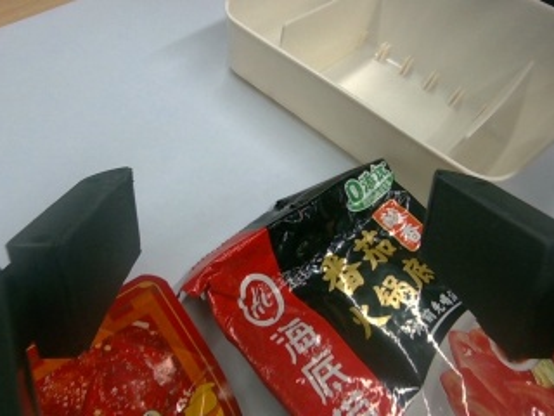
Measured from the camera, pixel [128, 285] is 174 mm away.
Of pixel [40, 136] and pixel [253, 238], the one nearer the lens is pixel [253, 238].
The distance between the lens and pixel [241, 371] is 179 mm.
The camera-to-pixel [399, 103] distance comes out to 323 mm.
